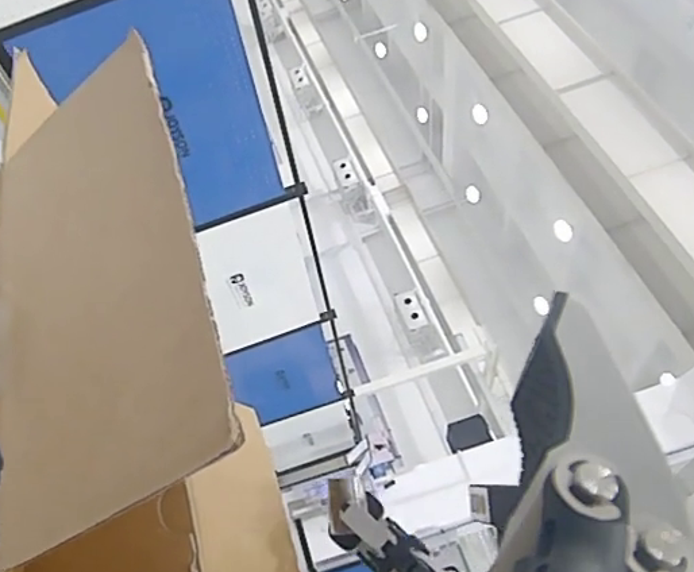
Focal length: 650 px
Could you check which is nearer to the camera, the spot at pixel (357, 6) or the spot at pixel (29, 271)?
The nearer one is the spot at pixel (29, 271).

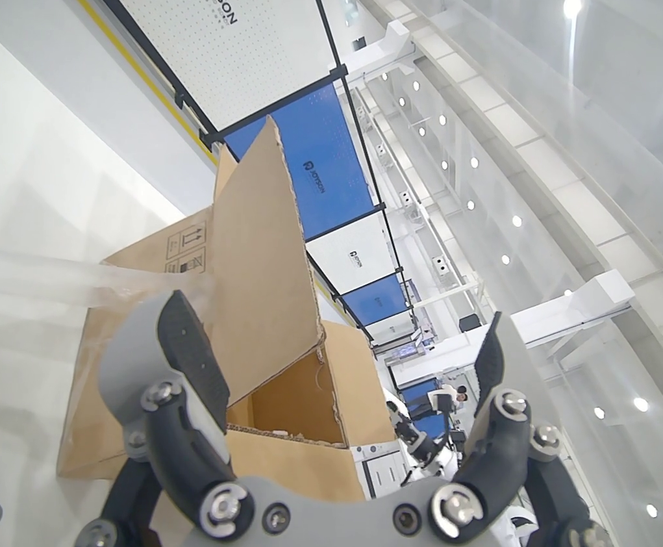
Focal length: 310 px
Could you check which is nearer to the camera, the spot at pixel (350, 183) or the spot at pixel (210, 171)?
The nearer one is the spot at pixel (210, 171).

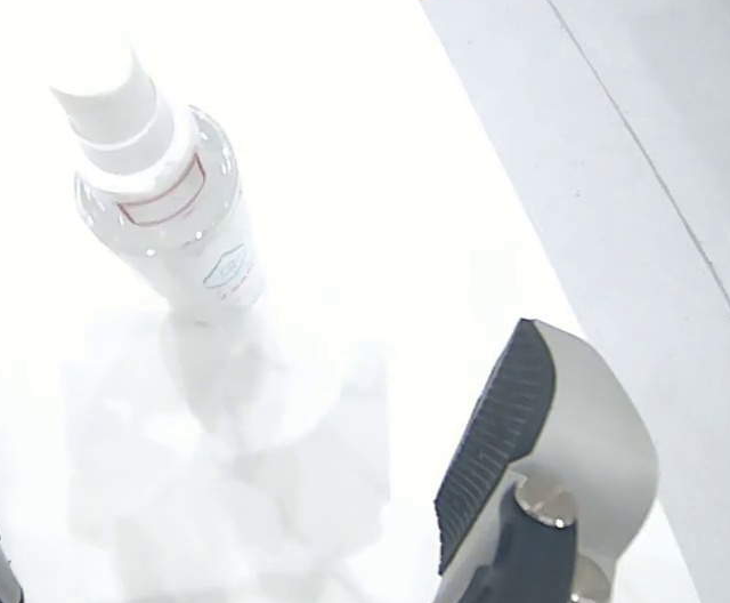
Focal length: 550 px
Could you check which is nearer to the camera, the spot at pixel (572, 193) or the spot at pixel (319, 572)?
The nearer one is the spot at pixel (319, 572).

